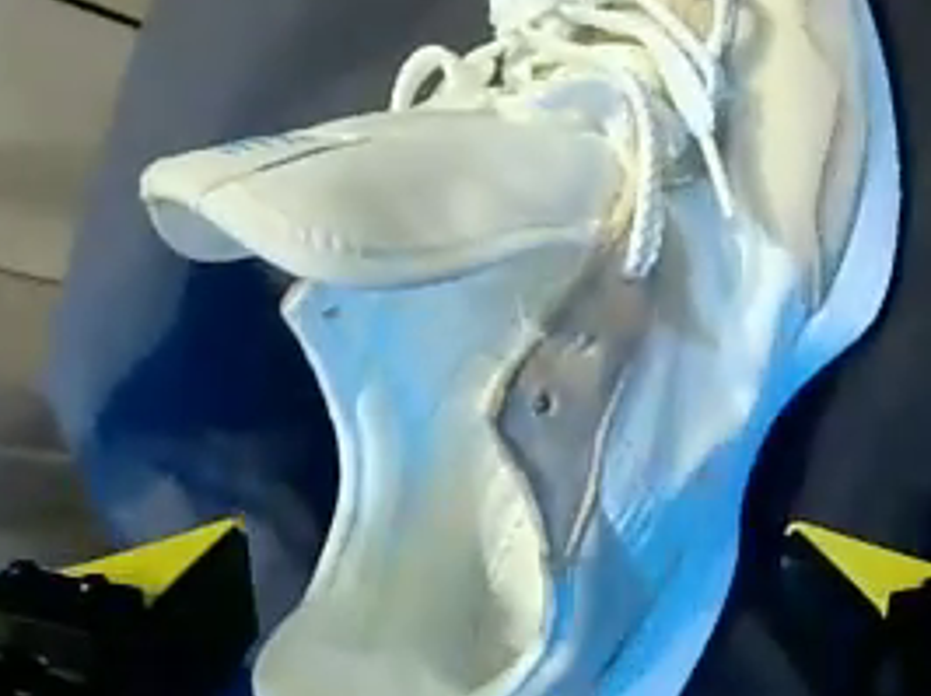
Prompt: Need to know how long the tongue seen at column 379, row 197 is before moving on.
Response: Around 92 mm.

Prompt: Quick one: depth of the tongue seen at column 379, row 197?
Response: Around 111 mm.

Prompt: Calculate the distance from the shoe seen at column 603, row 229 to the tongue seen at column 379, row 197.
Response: Around 47 mm.

